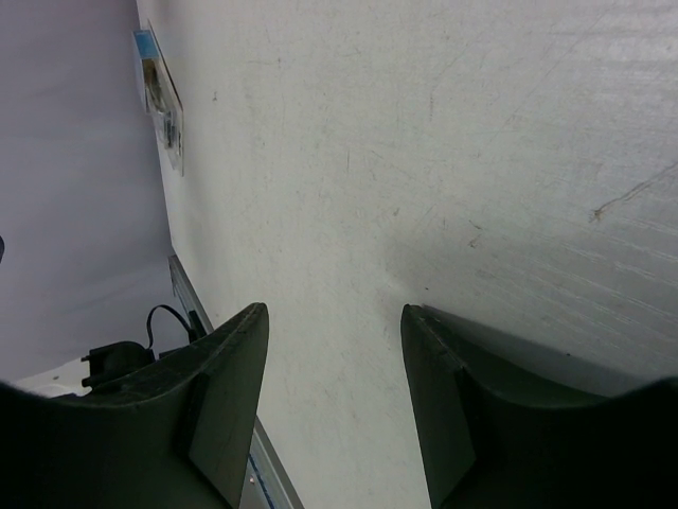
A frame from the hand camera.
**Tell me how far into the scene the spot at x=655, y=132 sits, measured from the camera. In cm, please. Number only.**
7.5

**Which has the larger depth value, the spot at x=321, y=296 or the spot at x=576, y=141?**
spot at x=321, y=296

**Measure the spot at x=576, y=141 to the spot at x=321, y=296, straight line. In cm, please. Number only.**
14.9

